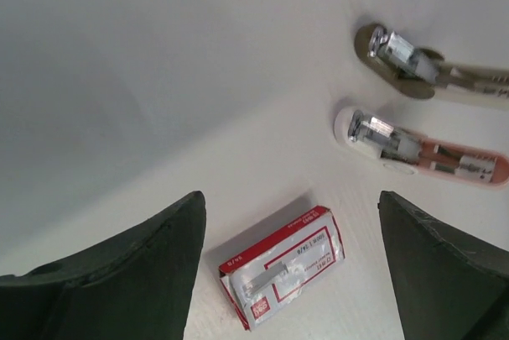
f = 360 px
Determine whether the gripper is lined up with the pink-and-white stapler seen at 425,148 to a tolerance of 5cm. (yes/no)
No

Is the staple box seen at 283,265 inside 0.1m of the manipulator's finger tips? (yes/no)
Yes

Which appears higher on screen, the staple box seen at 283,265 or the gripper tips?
In the shot, the gripper tips appear higher than the staple box seen at 283,265.

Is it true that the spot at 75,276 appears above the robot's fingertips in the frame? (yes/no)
No.

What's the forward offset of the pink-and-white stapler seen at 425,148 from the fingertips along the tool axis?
Looks like 3in.

